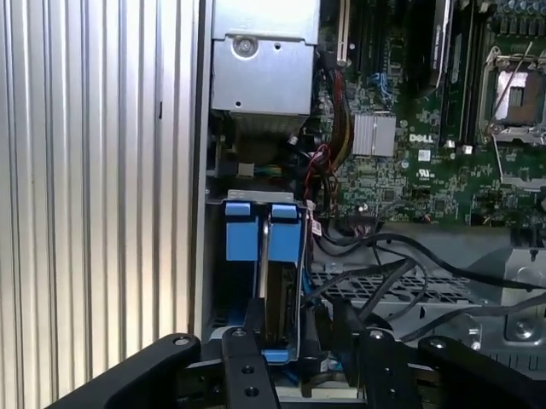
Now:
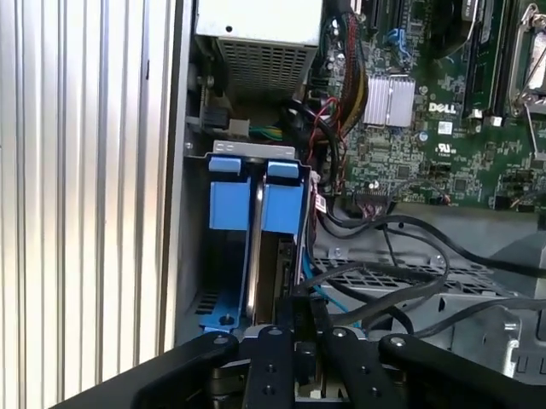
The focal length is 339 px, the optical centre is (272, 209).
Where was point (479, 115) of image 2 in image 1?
[452, 145]
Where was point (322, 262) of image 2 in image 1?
[319, 276]
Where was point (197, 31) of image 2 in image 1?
[213, 107]
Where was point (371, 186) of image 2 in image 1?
[361, 208]
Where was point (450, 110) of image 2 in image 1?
[428, 139]
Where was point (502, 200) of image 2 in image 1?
[476, 217]
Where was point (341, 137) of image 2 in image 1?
[332, 172]
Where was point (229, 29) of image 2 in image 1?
[238, 104]
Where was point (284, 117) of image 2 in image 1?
[282, 154]
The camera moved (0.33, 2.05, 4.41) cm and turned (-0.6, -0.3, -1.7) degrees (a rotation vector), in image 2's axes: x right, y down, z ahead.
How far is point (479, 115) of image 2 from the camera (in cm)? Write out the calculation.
Match in image 1: (452, 145)
Lens distortion: small
Without the rotation = (452, 145) rotated by (0.6, 0.3, 1.7) degrees = (457, 147)
Parallax in y = 147 - 115 = 32 px
Pixels from centre = 147 - 209 = -62 px
Depth = (focal length * move down - pixels from centre * move ahead) / parallax = (339 * 2.05 - (-62) * 4.41) / 32 = (694.95 - (-273.42)) / 32 = 968.37 / 32 = 30.3 cm
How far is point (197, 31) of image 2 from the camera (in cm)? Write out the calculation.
Match in image 1: (213, 107)
Lens distortion: small
Without the rotation = (213, 107) rotated by (0.6, 0.3, 1.7) degrees = (218, 102)
Parallax in y = 102 - 31 = 71 px
Pixels from centre = 102 - 209 = -107 px
Depth = (focal length * move down - pixels from centre * move ahead) / parallax = (339 * 2.05 - (-107) * 4.41) / 71 = (694.95 - (-471.87)) / 71 = 1166.82 / 71 = 16.4 cm
